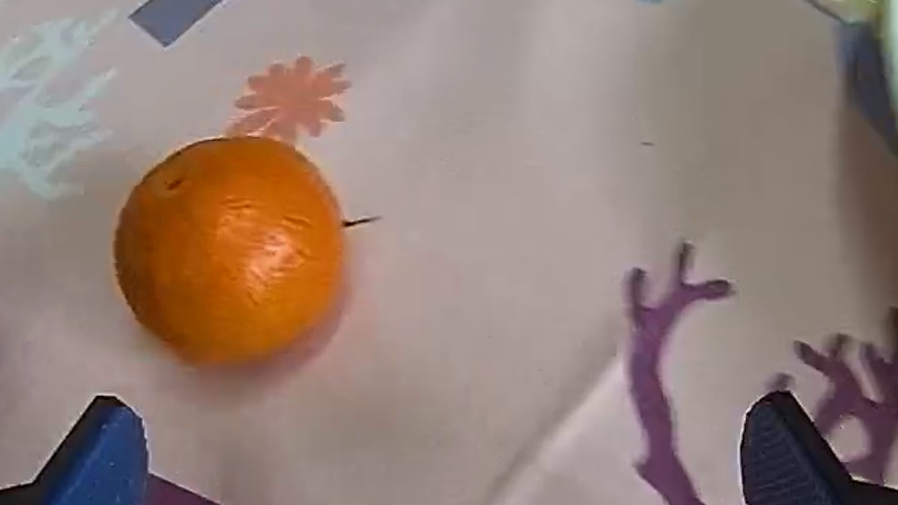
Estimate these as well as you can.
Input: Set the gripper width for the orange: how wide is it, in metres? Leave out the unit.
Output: 0.045
